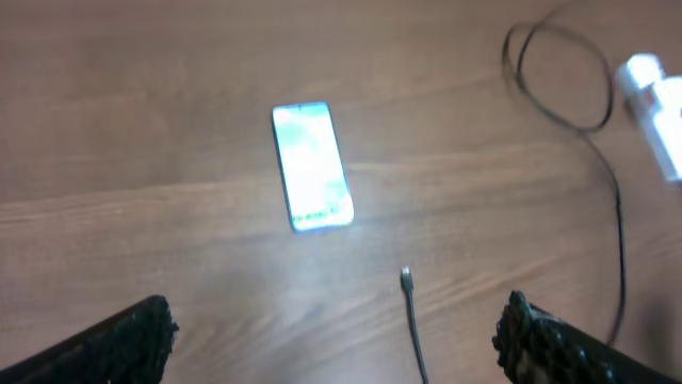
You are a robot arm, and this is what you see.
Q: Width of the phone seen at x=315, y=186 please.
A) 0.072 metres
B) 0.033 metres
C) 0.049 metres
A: A
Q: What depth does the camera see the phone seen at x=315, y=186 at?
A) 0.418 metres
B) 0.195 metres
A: A
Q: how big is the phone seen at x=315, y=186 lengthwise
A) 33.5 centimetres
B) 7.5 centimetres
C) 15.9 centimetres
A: C
